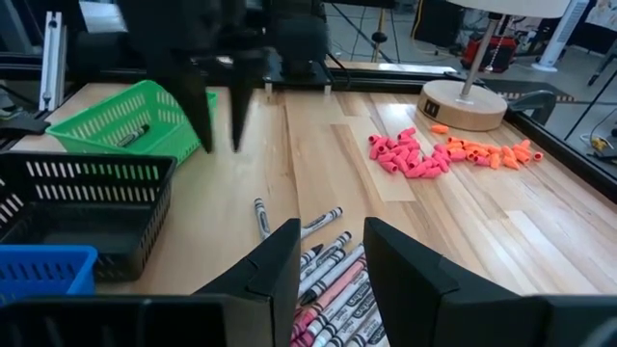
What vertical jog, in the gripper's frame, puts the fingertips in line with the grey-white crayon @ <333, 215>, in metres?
0.093 metres down
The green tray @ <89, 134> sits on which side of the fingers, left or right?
Left
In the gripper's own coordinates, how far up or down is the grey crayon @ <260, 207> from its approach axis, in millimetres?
86 millimetres down
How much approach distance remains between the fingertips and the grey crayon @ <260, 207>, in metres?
~0.190 metres
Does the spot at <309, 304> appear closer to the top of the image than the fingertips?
No
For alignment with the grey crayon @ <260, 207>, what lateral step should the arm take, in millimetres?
57 millimetres to the left
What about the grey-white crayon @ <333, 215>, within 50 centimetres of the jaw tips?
Yes
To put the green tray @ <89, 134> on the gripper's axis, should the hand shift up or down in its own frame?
Down
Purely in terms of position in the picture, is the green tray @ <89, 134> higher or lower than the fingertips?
Higher
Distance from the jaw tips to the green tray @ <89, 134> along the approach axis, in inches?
~9.5 inches
